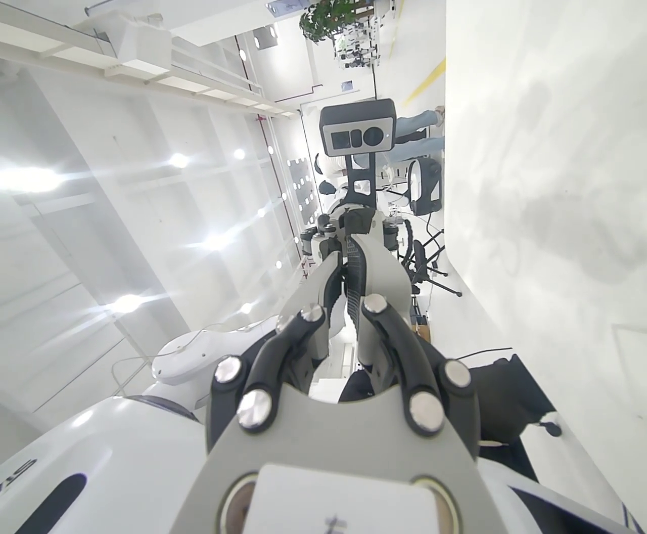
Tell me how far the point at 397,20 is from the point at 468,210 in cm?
489.4

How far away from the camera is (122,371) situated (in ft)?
12.806

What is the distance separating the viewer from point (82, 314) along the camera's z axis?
3635mm

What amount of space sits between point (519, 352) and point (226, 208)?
6.205 meters

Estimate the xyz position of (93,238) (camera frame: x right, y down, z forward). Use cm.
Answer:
(-414.0, -17.9, 373.9)

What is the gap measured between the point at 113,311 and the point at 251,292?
2600 millimetres

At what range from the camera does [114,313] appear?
13.017 ft

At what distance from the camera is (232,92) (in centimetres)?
529.8

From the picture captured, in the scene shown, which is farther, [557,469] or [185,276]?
[185,276]

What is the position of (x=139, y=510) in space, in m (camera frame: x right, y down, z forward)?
(-0.211, 0.270, 0.229)

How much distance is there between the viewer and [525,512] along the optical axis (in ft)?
0.719

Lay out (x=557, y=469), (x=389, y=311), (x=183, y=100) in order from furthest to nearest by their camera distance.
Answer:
(x=183, y=100) → (x=557, y=469) → (x=389, y=311)

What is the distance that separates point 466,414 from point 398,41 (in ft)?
16.561

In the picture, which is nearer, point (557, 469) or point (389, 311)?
point (389, 311)

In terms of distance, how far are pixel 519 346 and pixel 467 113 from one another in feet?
1.019

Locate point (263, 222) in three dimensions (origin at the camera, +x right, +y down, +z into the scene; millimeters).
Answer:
(-2308, -793, 6497)

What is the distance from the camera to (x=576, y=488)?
101.1 cm

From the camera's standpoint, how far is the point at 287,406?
0.061 metres

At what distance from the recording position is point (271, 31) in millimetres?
5375

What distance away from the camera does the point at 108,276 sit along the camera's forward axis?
389.2 cm

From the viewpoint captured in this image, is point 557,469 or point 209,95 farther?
point 209,95

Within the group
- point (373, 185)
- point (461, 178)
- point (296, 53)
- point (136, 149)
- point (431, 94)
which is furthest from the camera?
point (296, 53)
